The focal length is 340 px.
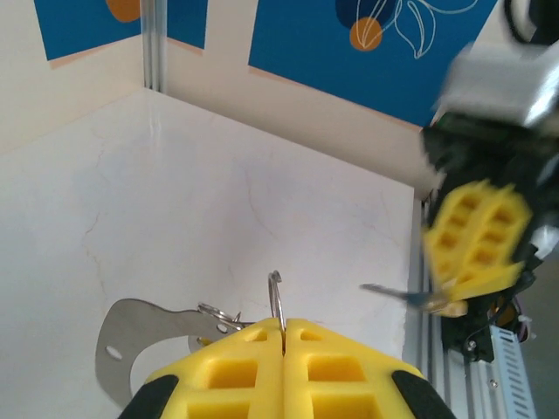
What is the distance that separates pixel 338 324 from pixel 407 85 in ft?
1.616

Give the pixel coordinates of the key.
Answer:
[402, 294]

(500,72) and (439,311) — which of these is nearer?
(500,72)

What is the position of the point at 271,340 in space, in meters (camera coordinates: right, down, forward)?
(-0.002, 0.030, 0.078)

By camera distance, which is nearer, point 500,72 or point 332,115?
point 500,72

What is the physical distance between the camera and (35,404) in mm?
330

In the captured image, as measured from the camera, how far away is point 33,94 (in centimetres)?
58.1

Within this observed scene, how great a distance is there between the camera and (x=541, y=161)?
17.3 cm

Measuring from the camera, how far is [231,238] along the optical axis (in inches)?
21.43

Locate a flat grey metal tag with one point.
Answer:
(131, 340)

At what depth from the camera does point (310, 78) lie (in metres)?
0.744

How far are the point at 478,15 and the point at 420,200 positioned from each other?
370 mm

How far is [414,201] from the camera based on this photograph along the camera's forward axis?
76.3cm

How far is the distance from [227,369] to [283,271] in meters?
0.450

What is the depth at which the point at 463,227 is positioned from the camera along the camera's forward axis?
0.189m

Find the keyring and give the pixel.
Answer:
[277, 301]

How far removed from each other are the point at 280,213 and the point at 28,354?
0.397 metres

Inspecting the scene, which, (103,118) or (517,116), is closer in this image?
(517,116)

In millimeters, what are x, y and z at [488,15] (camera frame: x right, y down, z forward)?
(356, -331, 580)

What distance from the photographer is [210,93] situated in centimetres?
84.7
